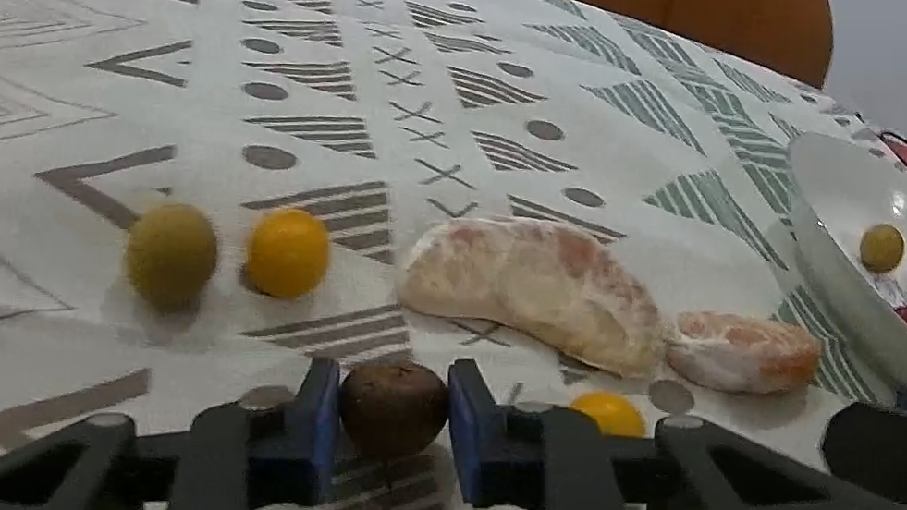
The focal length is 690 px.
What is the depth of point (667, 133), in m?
0.34
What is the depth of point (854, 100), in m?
1.02
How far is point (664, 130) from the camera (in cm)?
34.3
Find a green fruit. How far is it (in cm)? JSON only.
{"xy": [171, 257], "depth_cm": 16.8}
